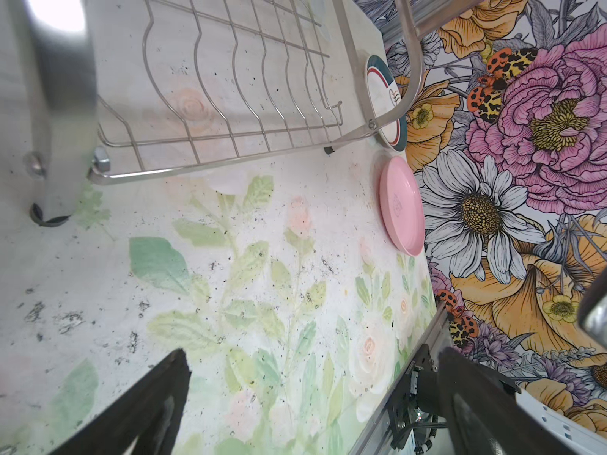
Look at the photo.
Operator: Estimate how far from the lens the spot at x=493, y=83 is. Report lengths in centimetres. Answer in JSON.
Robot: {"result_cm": 58.2}
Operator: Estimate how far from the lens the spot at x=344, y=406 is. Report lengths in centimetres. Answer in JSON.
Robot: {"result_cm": 32.5}
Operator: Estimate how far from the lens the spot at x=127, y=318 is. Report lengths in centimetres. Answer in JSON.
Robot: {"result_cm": 17.6}
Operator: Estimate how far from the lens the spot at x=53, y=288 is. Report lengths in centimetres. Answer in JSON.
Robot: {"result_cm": 15.3}
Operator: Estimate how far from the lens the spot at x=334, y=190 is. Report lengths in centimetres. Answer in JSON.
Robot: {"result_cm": 38.0}
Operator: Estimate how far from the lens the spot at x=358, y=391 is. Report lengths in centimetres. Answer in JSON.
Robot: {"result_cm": 35.1}
